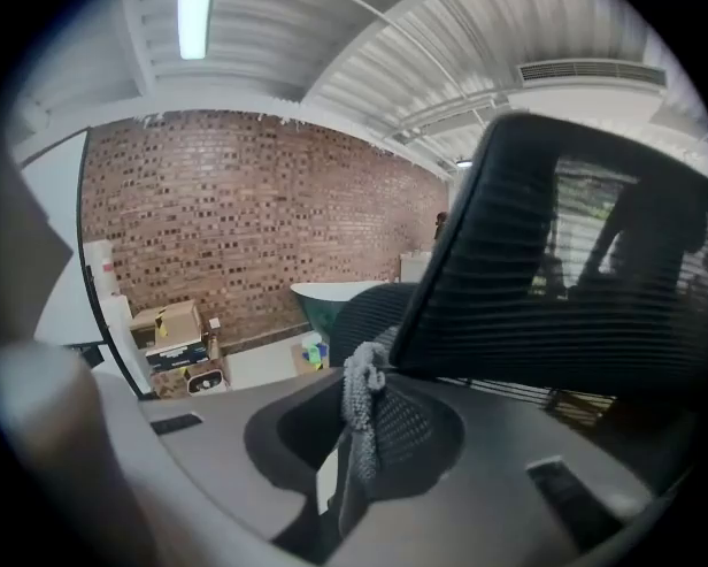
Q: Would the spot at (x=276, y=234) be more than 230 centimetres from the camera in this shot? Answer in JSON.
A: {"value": false}
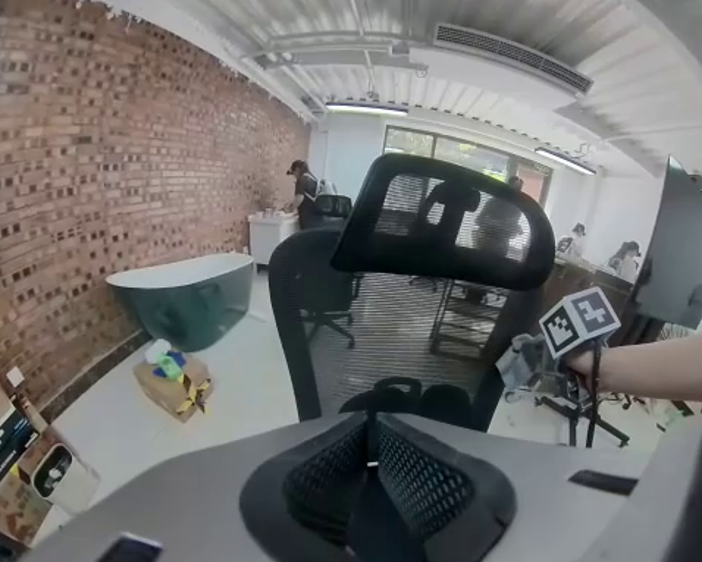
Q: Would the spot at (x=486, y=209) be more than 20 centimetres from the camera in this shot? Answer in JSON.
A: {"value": true}
